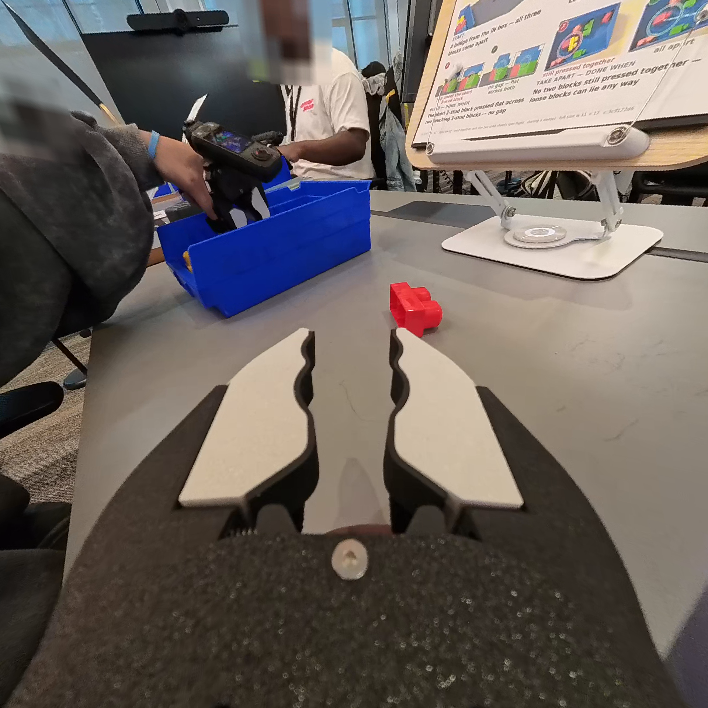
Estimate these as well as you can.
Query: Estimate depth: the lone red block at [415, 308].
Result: The z-distance from the camera to the lone red block at [415, 308] is 278 mm.
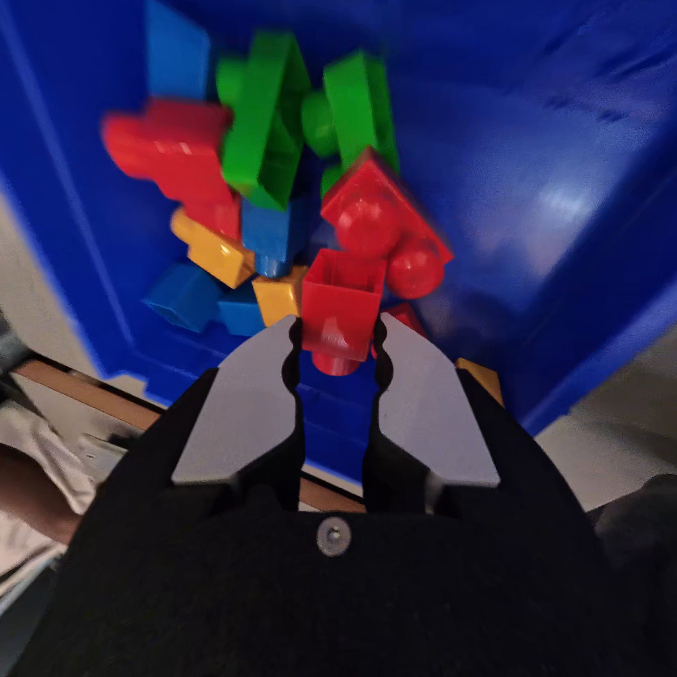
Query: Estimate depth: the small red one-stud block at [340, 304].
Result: The z-distance from the camera to the small red one-stud block at [340, 304] is 115 mm.
